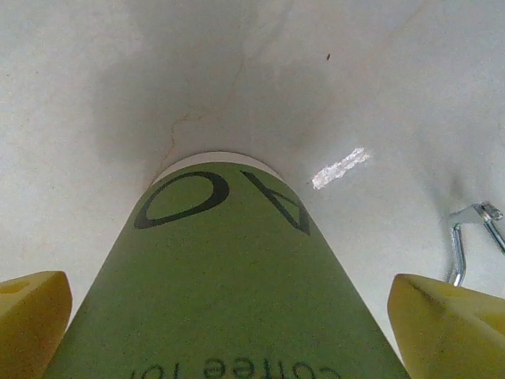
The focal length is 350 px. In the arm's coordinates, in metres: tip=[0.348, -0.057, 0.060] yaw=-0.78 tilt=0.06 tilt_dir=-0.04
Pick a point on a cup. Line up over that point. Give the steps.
Cup: at (222, 263)
Where the gripper would land: (224, 202)
Offset right in the picture ≈ -0.003 m
Offset up in the picture ≈ 0.024 m, ignoring height (the point only appears below the landing spot because of the viewpoint)
Picture right, in the arm's axes = (cos(yaw), sin(yaw)) = (cos(-0.78), sin(-0.78)) = (0.711, -0.703)
Picture up, in the arm's axes = (-sin(yaw), cos(yaw)) = (0.703, 0.711)
Move = offset right * picture right + offset up * picture up = -0.003 * (0.711, -0.703) + 0.024 * (0.703, 0.711) = (0.015, 0.019) m
Target = tip + move = (0.348, -0.057) + (0.015, 0.019) = (0.363, -0.038) m
Length of the move = sqrt(0.015^2 + 0.019^2) = 0.024 m
Already lined up (within 0.02 m)? 0.024 >= 0.02, so no
